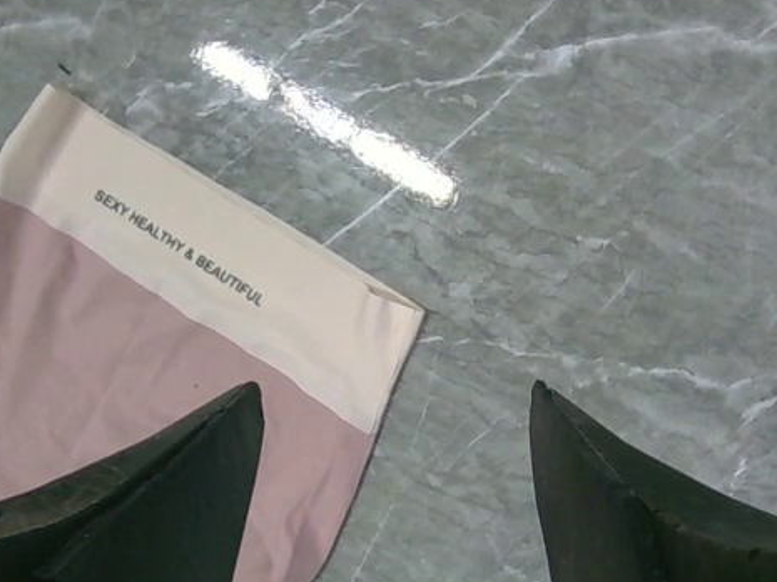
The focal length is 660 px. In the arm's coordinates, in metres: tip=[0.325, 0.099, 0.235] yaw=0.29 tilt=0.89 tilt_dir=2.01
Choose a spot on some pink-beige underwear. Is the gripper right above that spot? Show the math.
Pink-beige underwear: pixel (119, 390)
Going straight down, the gripper lands at: (483, 351)
Offset right in the image ~ -0.228 m
Offset up in the image ~ -0.027 m
Image right, in the arm's axes = (cos(yaw), sin(yaw)) = (cos(0.29), sin(0.29)) = (0.958, 0.286)
Image up, in the arm's axes = (-sin(yaw), cos(yaw)) = (-0.286, 0.958)
Move = offset right * image right + offset up * image up = -0.228 * (0.958, 0.286) + (-0.027) * (-0.286, 0.958) = (-0.211, -0.091) m
Goal = tip + move = (0.325, 0.099) + (-0.211, -0.091) = (0.114, 0.008) m
Length of the move = sqrt((-0.211)**2 + (-0.091)**2) = 0.230 m
Lined up (within 0.02 m)? 0.230 >= 0.02, so no
